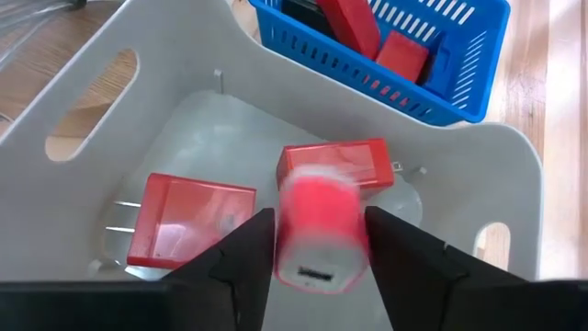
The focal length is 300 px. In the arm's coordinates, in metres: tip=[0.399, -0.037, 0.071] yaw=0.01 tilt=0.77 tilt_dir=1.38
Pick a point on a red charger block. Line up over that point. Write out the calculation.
Red charger block: pixel (193, 211)
Spot straight below the gripper: (323, 220)
Offset right in the image ≈ -0.054 m
Offset up in the image ≈ 0.014 m
Image right, in the arm's axes = (cos(yaw), sin(yaw)) = (cos(0.01), sin(0.01)) = (1.000, 0.010)
Image up, in the arm's axes = (-sin(yaw), cos(yaw)) = (-0.010, 1.000)
Move = offset right × image right + offset up × image up = -0.054 × (1.000, 0.010) + 0.014 × (-0.010, 1.000) = (-0.054, 0.013) m
Goal = tip + move = (0.399, -0.037) + (-0.054, 0.013) = (0.345, -0.024) m
Length of the move = √((-0.054)² + 0.013²) = 0.056 m
Lined up before moving (within 0.02 m)? 0.056 ≥ 0.02, so no
